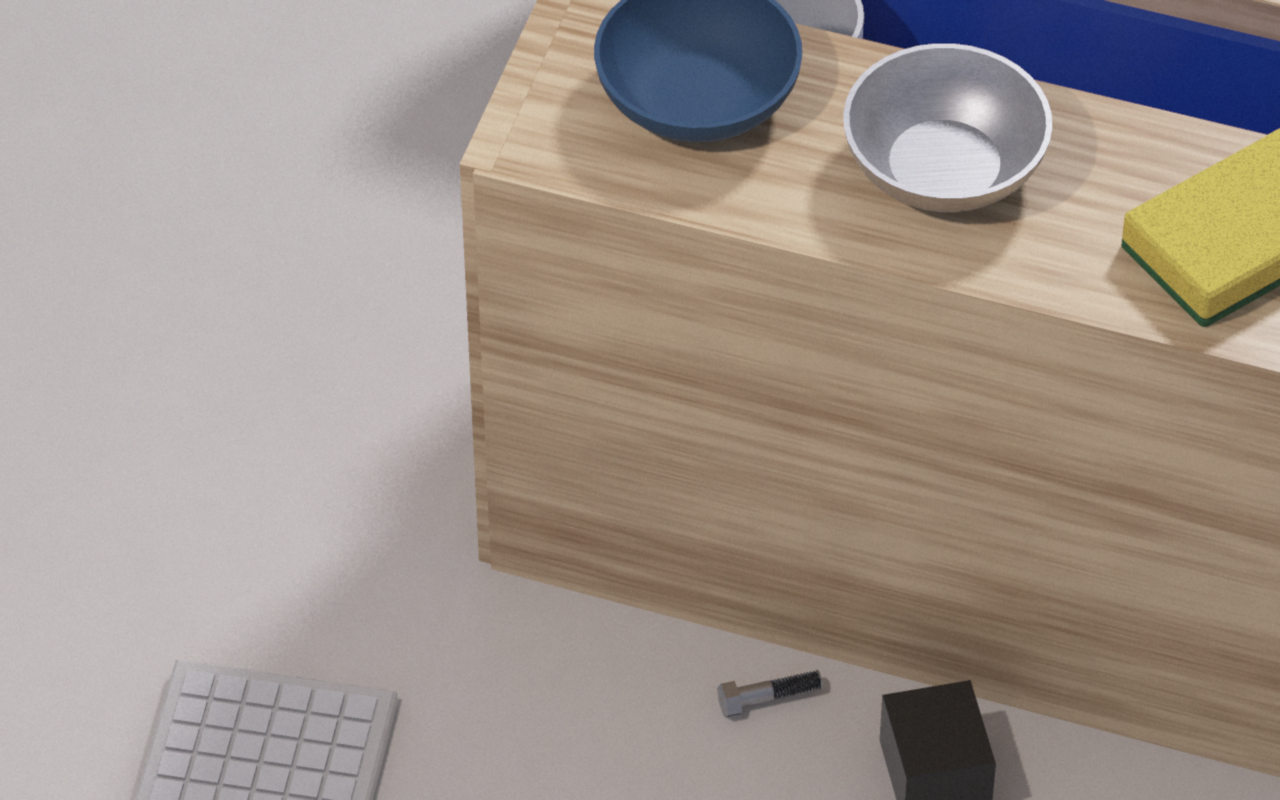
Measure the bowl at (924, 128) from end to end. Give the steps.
Actual size ≈ 10.9 cm
Edge pixels: (844, 128), (1051, 128)
Size in the image = 1051 - 844 = 207 px
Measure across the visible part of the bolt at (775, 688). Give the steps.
Actual size ≈ 6.1 cm
Edge pixels: (719, 701), (821, 678)
Size in the image = √((821 - 719)² + (701 - 678)²) = 105 px
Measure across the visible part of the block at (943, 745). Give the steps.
Actual size ≈ 6.2 cm
Edge pixels: (884, 756), (987, 738)
Size in the image = √((987 - 884)² + (756 - 738)²) = 105 px
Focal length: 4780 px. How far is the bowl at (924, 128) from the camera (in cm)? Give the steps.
Distance from the camera = focal length × actual size / size in the image = 4780 × 10.9 / 207 = 251.7 cm
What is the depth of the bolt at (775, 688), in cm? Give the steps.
Distance from the camera = focal length × actual size / size in the image = 4780 × 6.1 / 105 = 277.7 cm
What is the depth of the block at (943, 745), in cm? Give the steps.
Distance from the camera = focal length × actual size / size in the image = 4780 × 6.2 / 105 = 282.2 cm
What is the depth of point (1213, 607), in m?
2.609
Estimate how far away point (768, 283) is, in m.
2.521
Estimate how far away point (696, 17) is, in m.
2.582
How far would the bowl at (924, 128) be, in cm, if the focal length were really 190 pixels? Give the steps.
Distance from the camera = focal length × actual size / size in the image = 190 × 10.9 / 207 = 10.0 cm
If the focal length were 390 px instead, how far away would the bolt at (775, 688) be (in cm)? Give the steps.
Distance from the camera = focal length × actual size / size in the image = 390 × 6.1 / 105 = 22.7 cm
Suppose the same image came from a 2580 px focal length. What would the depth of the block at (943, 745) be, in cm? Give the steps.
Distance from the camera = focal length × actual size / size in the image = 2580 × 6.2 / 105 = 152.3 cm
